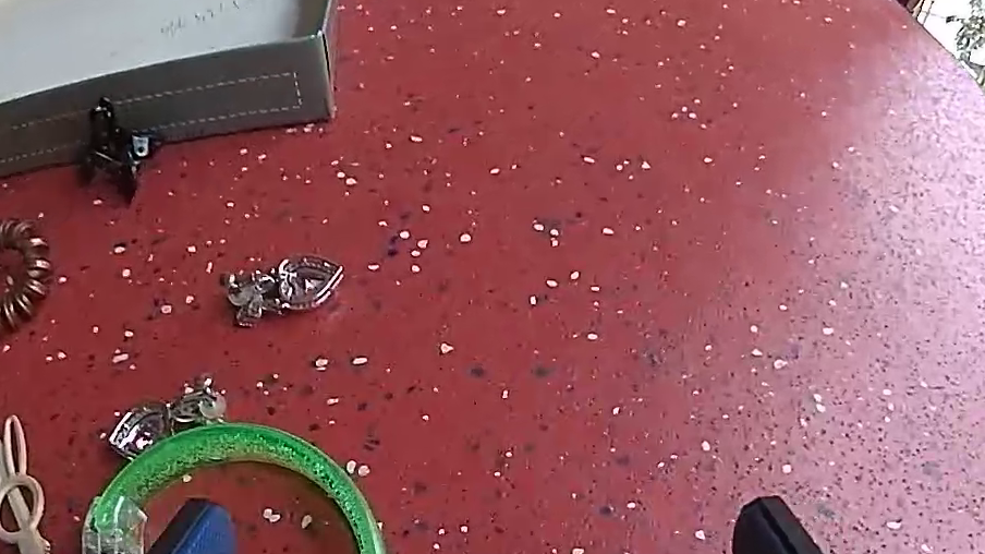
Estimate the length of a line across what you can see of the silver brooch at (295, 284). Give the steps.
Physical size ~ 3.4 cm
Endpoints: (228, 302), (342, 273)
Size in pixels = sqrt((342 - 228)**2 + (302 - 273)**2) = 118 px
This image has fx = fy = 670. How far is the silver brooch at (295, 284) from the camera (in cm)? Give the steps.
Depth = focal length * physical size / size in pixels = 670 * 3.4 / 118 = 19.3 cm
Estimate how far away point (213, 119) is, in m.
0.221
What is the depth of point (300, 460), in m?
0.149
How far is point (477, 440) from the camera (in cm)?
16.4
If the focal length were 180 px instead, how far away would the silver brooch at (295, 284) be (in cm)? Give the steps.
Depth = focal length * physical size / size in pixels = 180 * 3.4 / 118 = 5.2 cm
